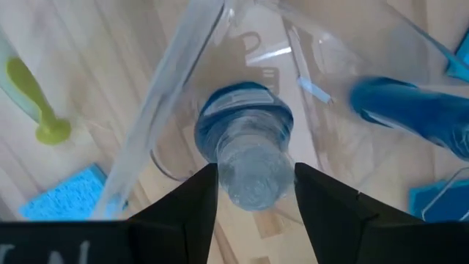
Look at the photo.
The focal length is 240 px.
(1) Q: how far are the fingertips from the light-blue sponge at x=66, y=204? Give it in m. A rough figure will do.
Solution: 0.27 m.
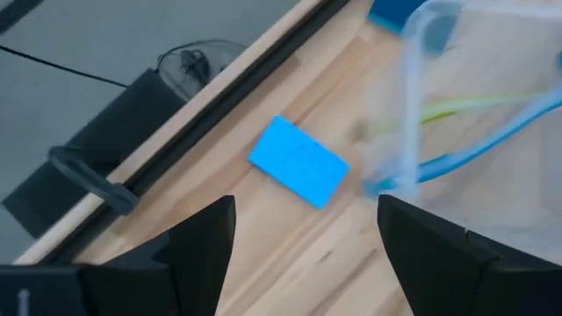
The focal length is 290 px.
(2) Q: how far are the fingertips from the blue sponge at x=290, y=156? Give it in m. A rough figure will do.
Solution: 0.22 m.
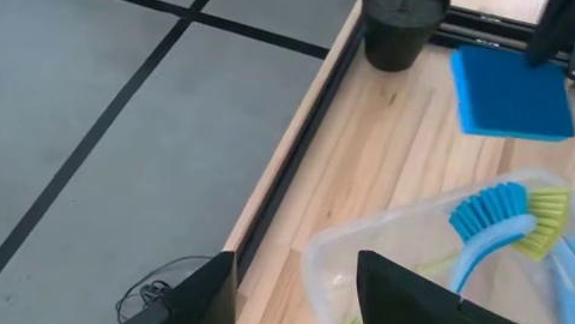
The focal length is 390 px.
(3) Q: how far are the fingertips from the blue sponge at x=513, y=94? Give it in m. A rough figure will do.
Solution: 0.26 m.
